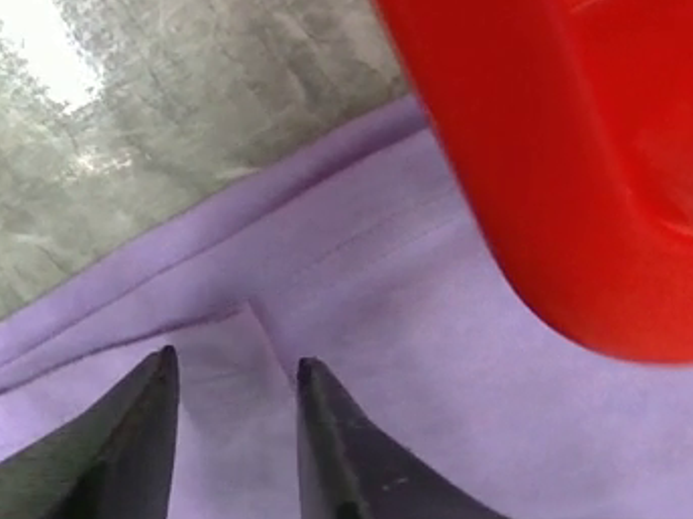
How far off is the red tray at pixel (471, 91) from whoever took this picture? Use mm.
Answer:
It's 68 millimetres away.
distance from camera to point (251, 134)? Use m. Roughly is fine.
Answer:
Around 0.15 metres.
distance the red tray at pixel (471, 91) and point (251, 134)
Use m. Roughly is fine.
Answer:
0.08 metres or so.
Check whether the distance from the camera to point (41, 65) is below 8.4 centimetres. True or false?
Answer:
false
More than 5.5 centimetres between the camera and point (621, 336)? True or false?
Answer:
true
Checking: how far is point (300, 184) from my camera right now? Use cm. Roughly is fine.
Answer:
Close to 15 centimetres.
